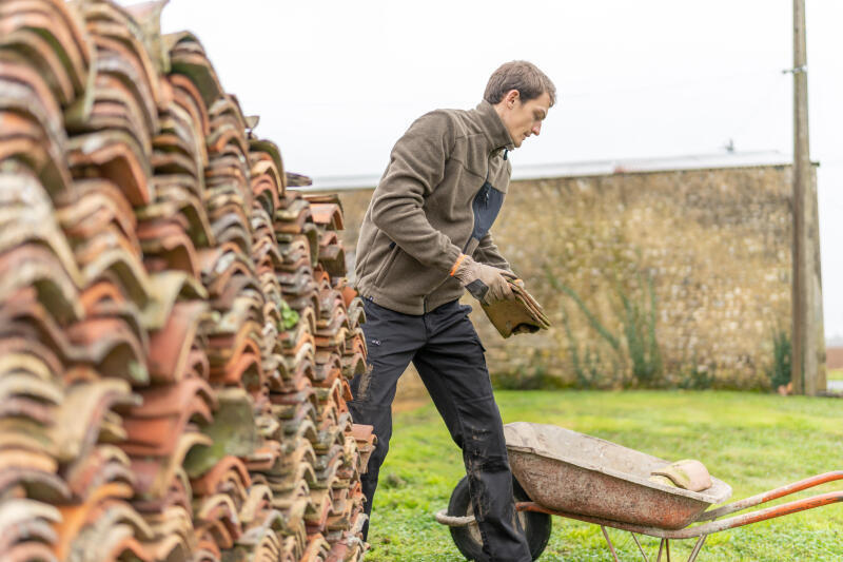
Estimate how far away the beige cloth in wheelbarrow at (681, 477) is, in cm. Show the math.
Opposite edges: (651, 472), (710, 487)
True size ~ 29.6 cm
Apparent size = sqrt((710 - 651)**2 + (487 - 472)**2) = 61 px
Focal length ~ 760 px
Distance from the camera = focal length * true size / apparent size = 760 * 29.6 / 61 = 368.8 cm
